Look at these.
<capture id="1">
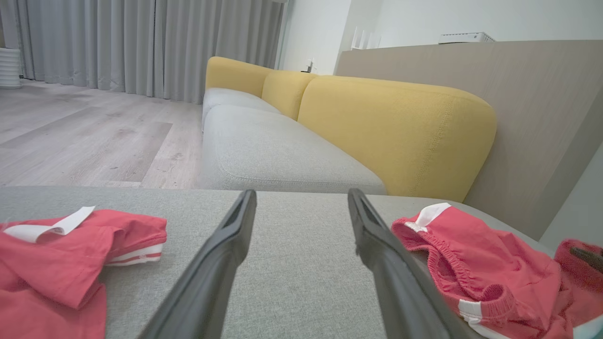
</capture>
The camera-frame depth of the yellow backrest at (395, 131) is 816 millimetres.
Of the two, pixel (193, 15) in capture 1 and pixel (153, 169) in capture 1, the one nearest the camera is pixel (153, 169) in capture 1.
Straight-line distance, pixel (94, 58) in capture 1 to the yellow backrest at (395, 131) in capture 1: 3618 millimetres.
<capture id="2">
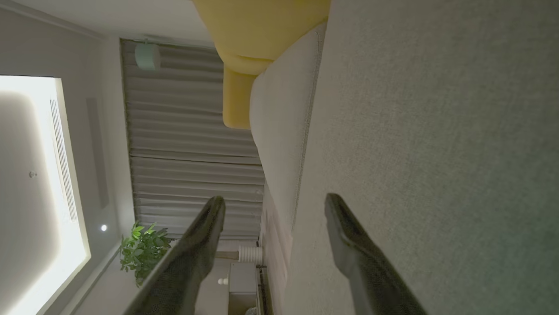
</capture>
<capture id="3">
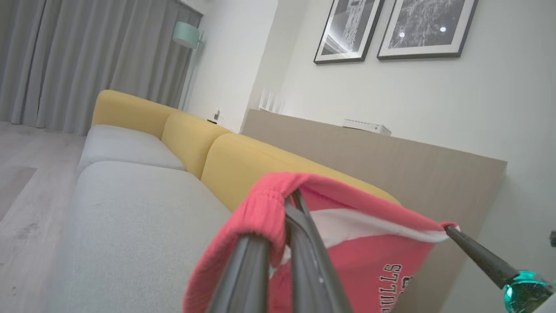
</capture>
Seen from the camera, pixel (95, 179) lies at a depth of 840 millimetres.
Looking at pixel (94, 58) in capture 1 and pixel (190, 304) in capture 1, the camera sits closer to pixel (190, 304) in capture 1.
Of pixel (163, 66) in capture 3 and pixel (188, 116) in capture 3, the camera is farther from pixel (163, 66) in capture 3.
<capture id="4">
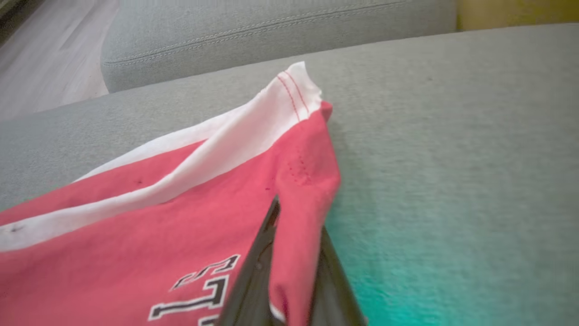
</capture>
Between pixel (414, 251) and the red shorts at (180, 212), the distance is 119 millimetres.
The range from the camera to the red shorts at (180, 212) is 124 millimetres.
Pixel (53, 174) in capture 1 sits 942 millimetres from the camera.
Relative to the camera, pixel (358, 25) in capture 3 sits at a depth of 1374 millimetres.
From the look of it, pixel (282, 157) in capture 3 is 956 millimetres from the camera.
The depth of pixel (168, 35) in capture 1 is 2813 millimetres.
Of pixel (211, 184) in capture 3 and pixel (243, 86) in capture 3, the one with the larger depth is pixel (243, 86) in capture 3.
